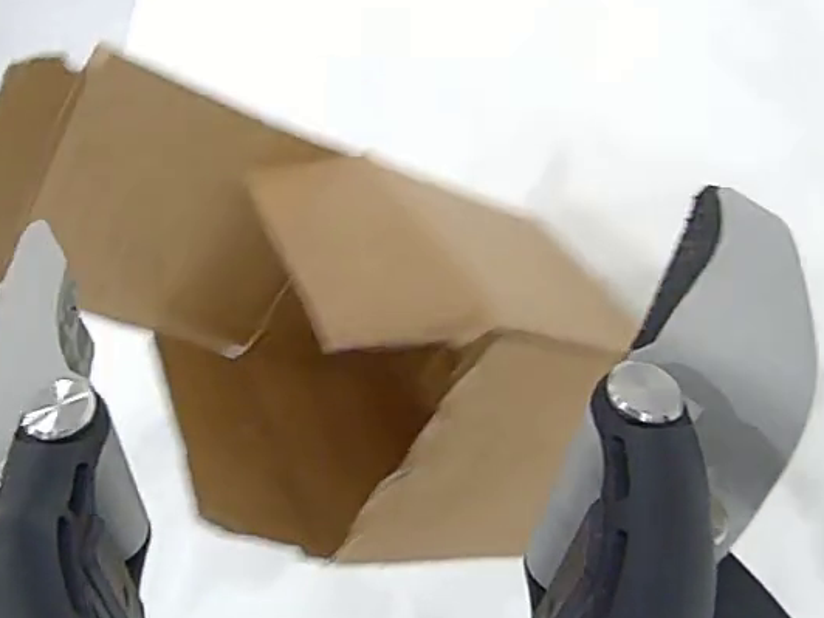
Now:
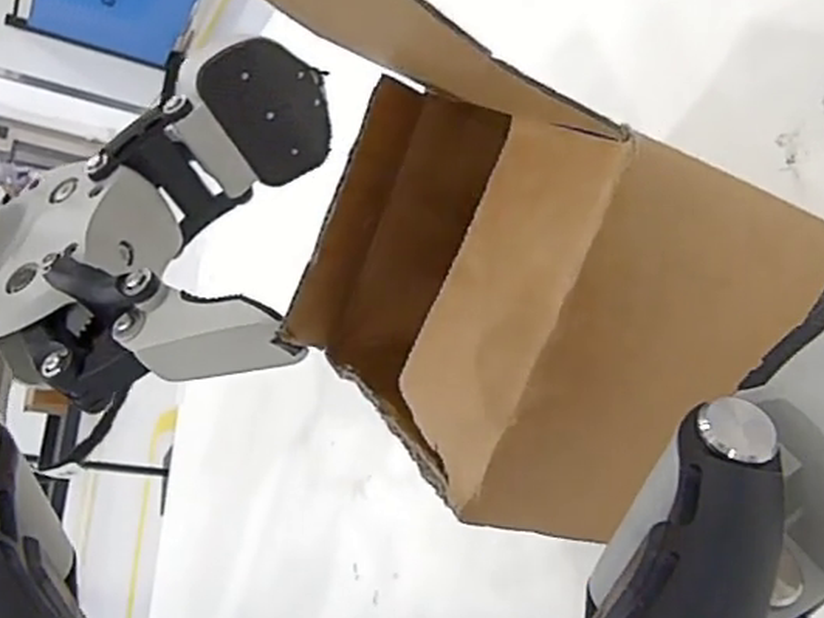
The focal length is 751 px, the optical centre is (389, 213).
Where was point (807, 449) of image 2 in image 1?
moved
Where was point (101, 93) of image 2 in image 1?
out of view
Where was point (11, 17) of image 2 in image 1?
out of view
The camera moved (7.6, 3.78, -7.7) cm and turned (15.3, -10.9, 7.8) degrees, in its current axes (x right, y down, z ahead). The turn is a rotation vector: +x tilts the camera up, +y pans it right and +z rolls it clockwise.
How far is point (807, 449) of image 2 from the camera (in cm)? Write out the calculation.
Match in image 1: it moved, so can't triangulate
Depth by eye ≈ 7.7 cm
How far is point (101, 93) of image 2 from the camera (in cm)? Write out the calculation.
Match in image 1: out of view, so can't triangulate
Depth by eye ≈ 401.2 cm
